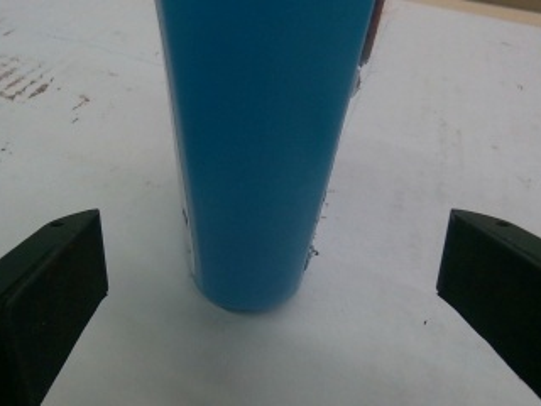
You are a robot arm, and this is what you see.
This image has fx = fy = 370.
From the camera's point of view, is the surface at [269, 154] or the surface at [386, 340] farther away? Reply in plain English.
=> I'd go with the surface at [386, 340].
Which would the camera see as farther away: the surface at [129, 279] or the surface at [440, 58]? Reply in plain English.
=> The surface at [440, 58] is more distant.
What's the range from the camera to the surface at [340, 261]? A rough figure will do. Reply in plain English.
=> It's 0.16 metres away.
